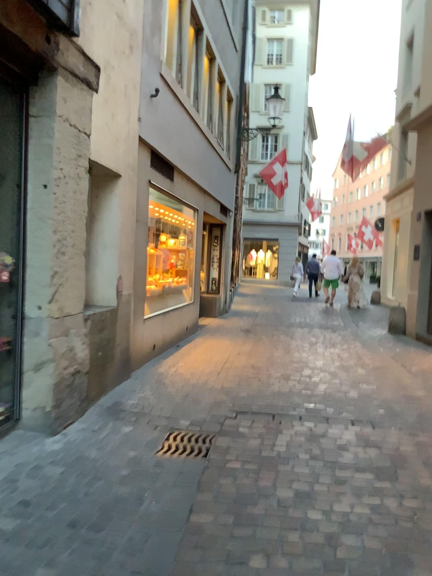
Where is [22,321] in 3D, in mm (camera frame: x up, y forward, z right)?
(-289, 3480, -1392)

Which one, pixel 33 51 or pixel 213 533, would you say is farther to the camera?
pixel 33 51

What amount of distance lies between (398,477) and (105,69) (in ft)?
12.7

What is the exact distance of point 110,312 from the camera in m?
4.53

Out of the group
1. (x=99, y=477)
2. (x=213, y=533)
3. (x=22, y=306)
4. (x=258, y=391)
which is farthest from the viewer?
(x=258, y=391)

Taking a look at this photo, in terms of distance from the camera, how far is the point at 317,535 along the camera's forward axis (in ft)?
7.73

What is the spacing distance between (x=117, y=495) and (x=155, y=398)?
1.89 m

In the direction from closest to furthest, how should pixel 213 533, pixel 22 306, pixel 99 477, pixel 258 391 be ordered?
pixel 213 533 → pixel 99 477 → pixel 22 306 → pixel 258 391

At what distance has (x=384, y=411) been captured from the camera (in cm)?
448

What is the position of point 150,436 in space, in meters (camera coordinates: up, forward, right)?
(-1.16, 3.60, -0.48)

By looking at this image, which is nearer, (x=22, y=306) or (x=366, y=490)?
(x=366, y=490)

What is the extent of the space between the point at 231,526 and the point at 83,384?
187cm

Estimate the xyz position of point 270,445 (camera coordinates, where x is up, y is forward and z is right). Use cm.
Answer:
(-120, 354, 40)

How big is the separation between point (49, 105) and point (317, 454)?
3.06 meters

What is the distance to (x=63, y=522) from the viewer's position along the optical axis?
2350 millimetres

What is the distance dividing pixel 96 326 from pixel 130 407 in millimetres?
769

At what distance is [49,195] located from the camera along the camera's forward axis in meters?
3.35

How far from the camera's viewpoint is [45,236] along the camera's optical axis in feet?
11.1

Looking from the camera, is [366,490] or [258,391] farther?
[258,391]

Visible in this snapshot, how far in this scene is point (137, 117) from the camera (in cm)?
472

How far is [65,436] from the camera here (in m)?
3.40

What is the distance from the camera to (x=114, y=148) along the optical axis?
175 inches

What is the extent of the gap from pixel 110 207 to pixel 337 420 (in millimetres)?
2844
